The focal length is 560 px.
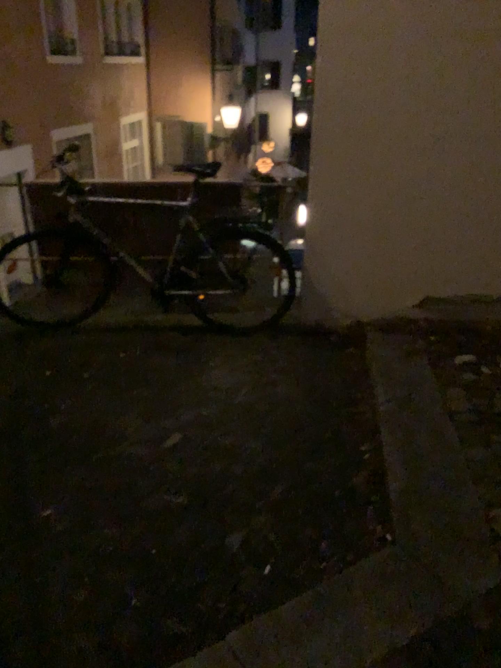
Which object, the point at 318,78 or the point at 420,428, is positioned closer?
the point at 420,428

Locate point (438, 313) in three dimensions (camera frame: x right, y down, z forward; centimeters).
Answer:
(115, -8, 340)

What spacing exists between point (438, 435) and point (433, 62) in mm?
1868

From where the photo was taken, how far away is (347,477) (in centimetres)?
228

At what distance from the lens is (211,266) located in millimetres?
3416

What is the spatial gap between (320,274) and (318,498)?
158cm

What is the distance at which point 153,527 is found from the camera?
204 centimetres

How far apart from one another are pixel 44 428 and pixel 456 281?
94.4 inches

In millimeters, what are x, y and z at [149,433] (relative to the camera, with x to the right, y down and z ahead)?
(-462, 488, 2572)

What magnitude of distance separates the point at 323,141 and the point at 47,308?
1.98 meters

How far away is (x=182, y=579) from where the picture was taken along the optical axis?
1.82m

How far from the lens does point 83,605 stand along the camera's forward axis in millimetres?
1736

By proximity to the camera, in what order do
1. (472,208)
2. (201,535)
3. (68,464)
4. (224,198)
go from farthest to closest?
1. (224,198)
2. (472,208)
3. (68,464)
4. (201,535)

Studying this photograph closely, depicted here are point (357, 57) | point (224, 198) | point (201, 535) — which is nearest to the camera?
point (201, 535)

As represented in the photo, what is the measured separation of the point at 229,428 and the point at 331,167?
155 cm

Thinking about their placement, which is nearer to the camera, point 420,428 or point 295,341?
point 420,428

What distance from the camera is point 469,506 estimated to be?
196cm

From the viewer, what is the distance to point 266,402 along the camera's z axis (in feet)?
9.32

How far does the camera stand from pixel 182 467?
2.36m

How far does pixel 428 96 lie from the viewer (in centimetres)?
291

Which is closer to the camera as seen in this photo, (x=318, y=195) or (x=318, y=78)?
(x=318, y=78)

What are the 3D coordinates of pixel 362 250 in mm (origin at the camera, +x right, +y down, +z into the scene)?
(667, -449, 3301)

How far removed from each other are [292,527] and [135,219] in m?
2.09
